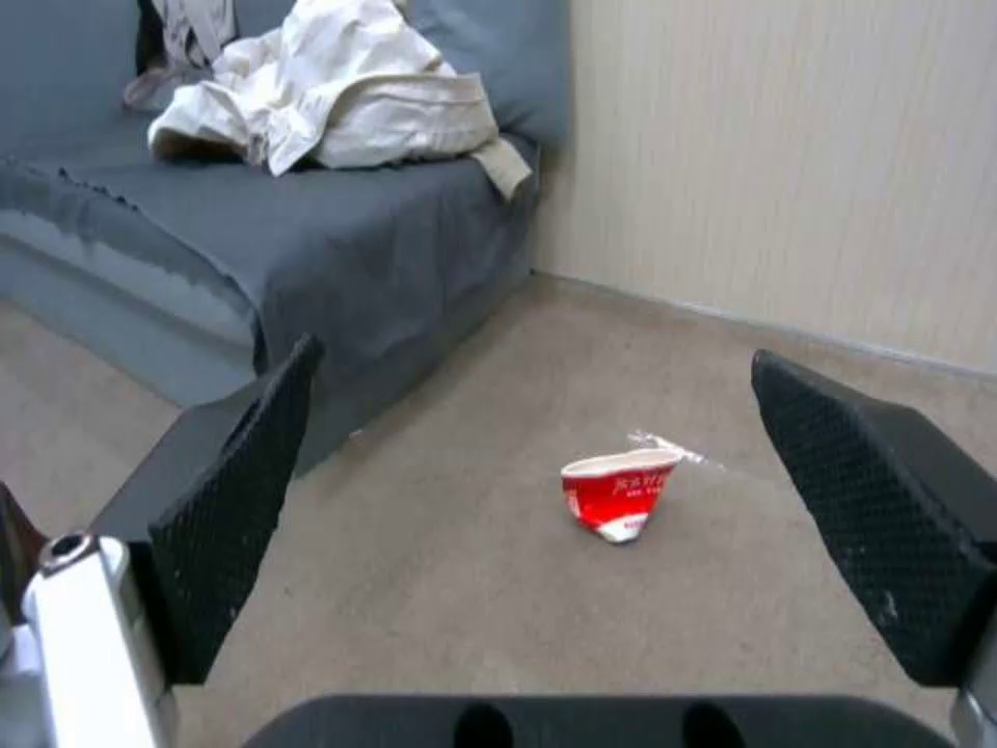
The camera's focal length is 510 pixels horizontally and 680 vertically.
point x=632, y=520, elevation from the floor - 2.3 cm
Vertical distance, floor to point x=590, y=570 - 0.0 cm
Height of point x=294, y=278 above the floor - 24.8 cm
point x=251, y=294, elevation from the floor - 25.1 cm
